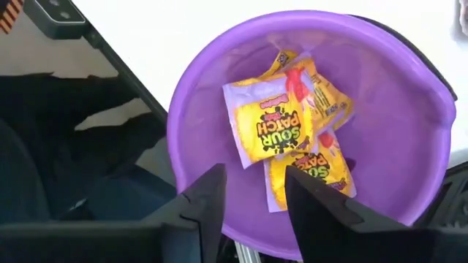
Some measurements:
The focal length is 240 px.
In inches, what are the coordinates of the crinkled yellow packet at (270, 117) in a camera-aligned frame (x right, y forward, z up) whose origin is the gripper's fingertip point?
[0.7, 3.4, 1.2]
